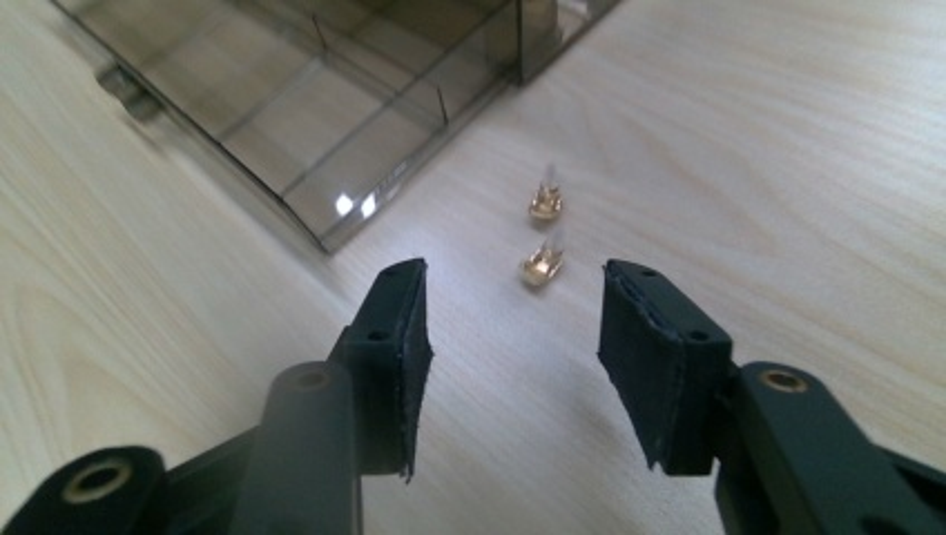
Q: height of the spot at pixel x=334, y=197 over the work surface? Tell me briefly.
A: It's 0.0 in up.
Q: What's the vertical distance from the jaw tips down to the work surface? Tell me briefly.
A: The drop is 1.3 in.
